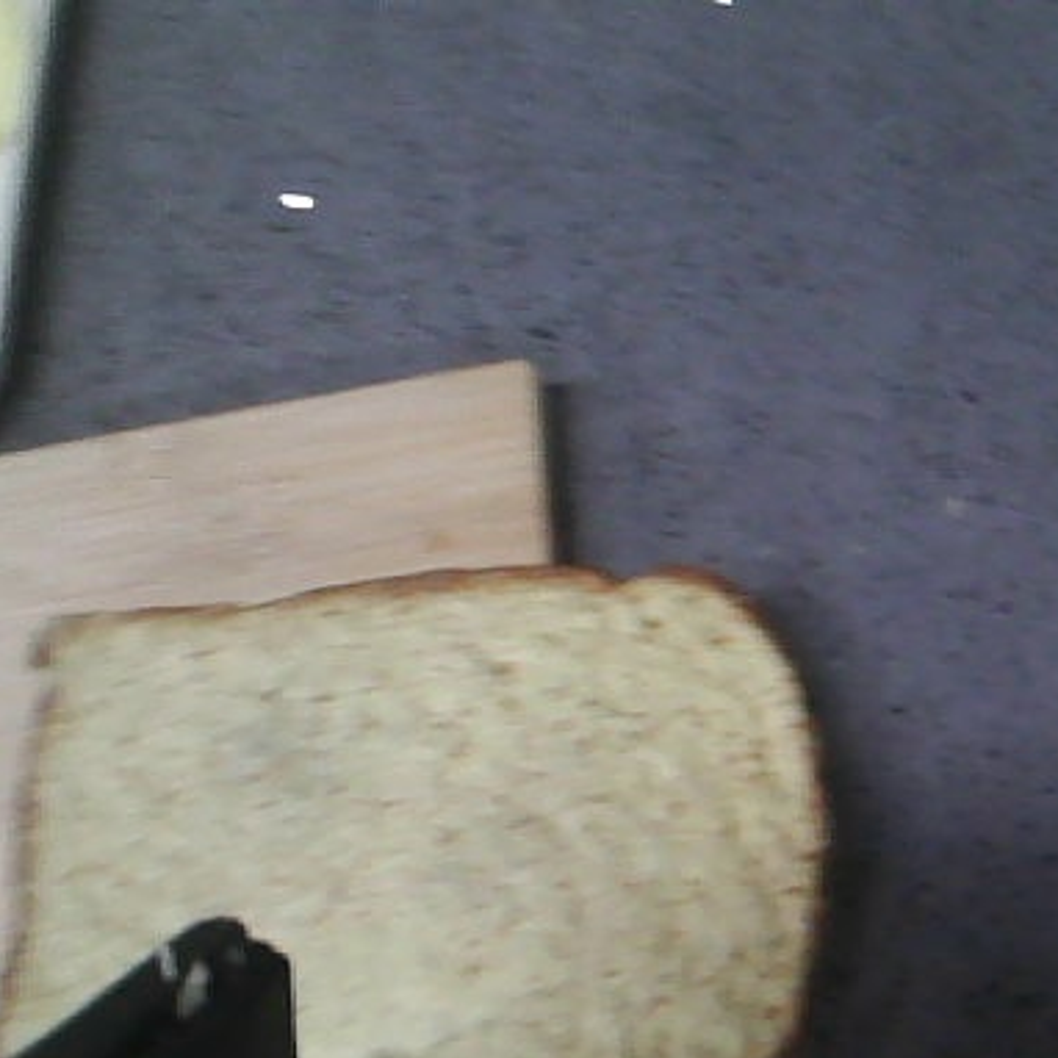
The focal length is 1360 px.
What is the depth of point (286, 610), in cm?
26.0
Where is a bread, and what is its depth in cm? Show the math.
Position in the image: (516, 815)
Endpoints: (20, 898), (818, 898)
Span in the image = 818 - 20 = 798 px
Physical span ≈ 14.3 cm
Distance from the camera = focal length × physical span / span in the image = 1360 × 14.3 / 798 = 24.4 cm
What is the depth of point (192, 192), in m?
0.350
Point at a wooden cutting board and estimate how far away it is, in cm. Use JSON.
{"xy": [400, 477], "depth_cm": 28.8}
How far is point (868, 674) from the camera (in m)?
0.277
